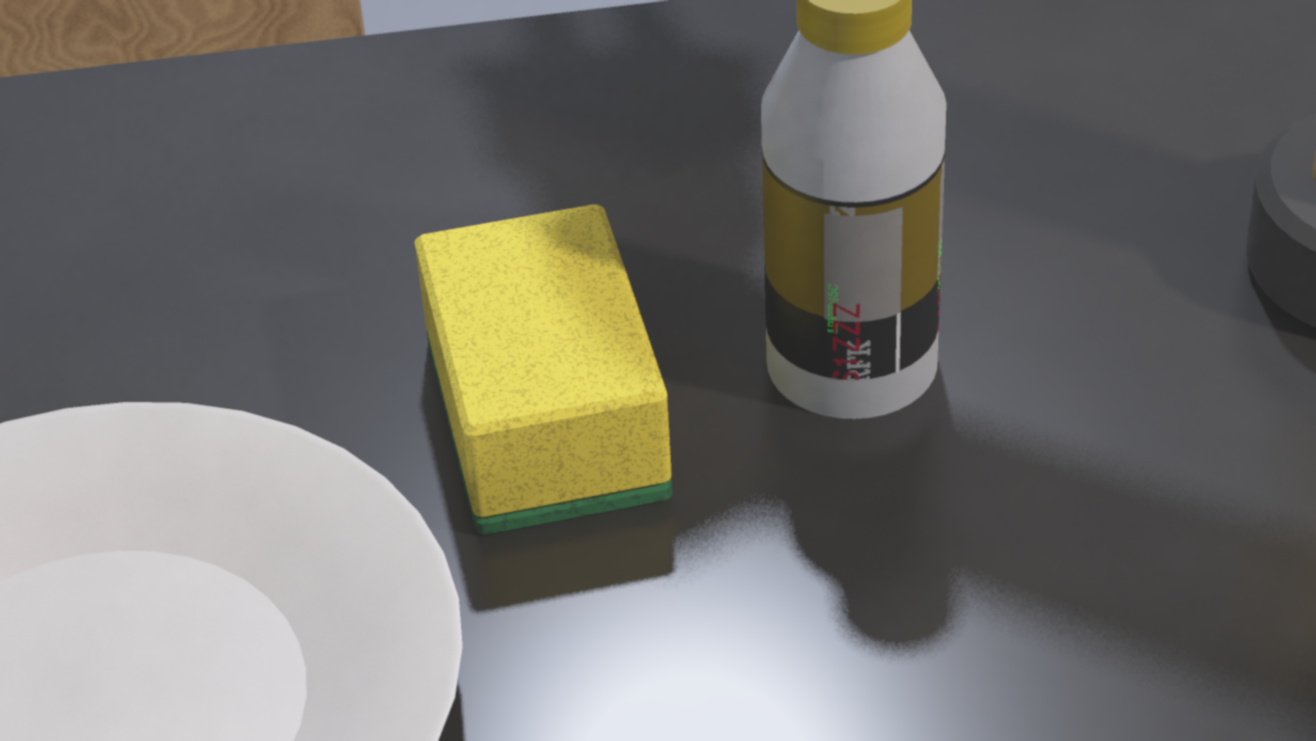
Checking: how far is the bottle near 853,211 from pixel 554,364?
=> 9.1 centimetres
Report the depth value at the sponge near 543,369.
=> 77.0 centimetres
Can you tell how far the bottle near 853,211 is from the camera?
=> 75.7 centimetres
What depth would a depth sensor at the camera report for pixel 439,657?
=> 72.3 centimetres
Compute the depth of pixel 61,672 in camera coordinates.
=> 74.5 centimetres
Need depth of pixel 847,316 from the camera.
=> 78.3 centimetres
